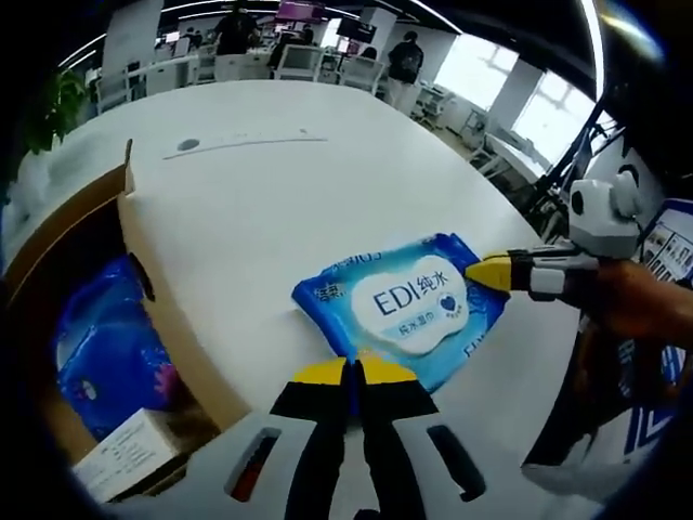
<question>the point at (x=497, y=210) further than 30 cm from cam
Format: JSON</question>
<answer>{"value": true}</answer>
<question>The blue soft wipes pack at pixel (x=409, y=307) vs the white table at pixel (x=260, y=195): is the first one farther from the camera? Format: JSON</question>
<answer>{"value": false}</answer>
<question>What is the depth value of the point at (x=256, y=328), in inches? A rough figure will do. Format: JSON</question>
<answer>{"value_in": 6}</answer>
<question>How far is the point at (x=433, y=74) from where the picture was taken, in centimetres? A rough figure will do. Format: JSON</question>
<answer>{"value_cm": 372}</answer>
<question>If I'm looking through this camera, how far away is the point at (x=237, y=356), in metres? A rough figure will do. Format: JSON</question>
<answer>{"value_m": 0.14}</answer>
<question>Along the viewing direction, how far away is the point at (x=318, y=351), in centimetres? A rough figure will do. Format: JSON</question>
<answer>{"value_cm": 16}</answer>
